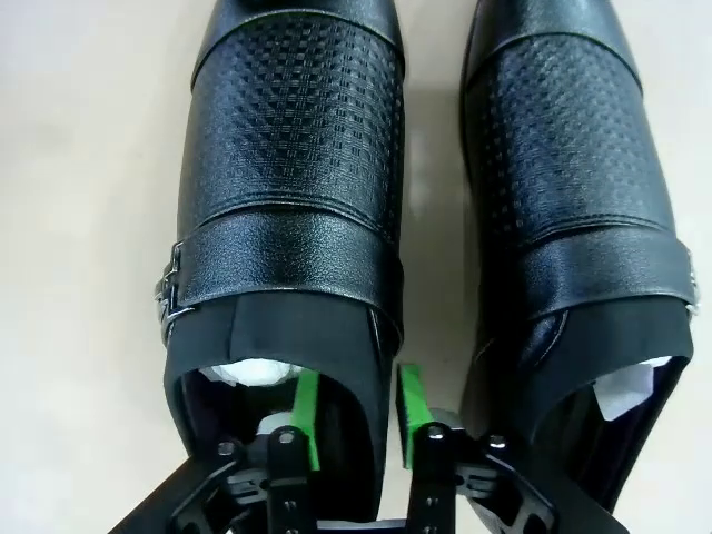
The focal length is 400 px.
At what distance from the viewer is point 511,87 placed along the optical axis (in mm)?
125

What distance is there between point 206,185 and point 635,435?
0.179 m

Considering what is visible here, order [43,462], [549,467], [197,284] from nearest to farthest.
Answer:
[549,467]
[197,284]
[43,462]

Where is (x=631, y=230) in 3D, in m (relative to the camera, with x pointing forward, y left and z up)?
(0.101, -0.082, 0.013)

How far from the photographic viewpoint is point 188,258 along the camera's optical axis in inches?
4.20

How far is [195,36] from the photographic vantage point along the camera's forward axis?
0.156 meters

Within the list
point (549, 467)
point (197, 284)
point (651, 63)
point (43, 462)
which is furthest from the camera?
point (43, 462)

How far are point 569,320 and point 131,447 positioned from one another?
257 millimetres

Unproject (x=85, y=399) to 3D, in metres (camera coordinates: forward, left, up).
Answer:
(0.211, 0.174, -0.080)

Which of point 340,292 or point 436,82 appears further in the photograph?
point 436,82

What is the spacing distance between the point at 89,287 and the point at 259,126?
0.152 metres

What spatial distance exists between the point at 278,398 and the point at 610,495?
0.141 m

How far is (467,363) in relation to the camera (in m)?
0.195

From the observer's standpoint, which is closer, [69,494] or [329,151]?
[329,151]

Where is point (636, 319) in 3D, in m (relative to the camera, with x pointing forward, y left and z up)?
(0.092, -0.077, -0.012)

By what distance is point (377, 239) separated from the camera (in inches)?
4.43

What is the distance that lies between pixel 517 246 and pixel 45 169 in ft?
0.773

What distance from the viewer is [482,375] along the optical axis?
126 millimetres

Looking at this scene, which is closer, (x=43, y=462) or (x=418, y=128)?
(x=418, y=128)

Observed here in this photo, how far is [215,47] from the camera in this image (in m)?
0.123

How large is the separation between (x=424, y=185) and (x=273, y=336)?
0.108 m

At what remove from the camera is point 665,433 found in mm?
211

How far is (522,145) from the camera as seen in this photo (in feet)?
0.400
